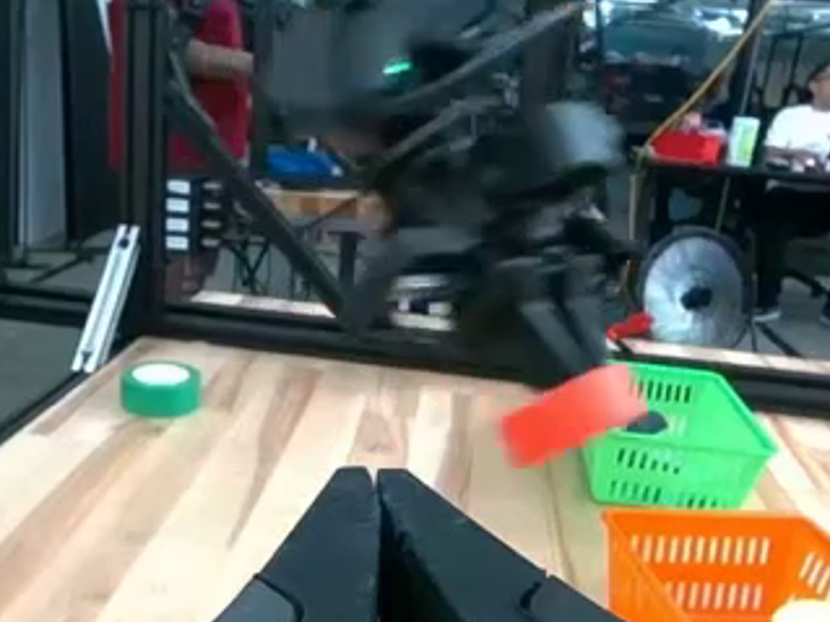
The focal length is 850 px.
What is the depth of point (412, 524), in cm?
8.9
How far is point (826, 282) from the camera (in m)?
3.649
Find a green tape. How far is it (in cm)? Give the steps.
Location: (162, 383)
Endpoints: (123, 390), (201, 390)
Size in the image = 201 - 123 = 78 px
True size: about 5.8 cm
Distance from the camera = focal length * true size / size in the image = 850 * 5.8 / 78 = 63.2 cm
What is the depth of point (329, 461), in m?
0.586
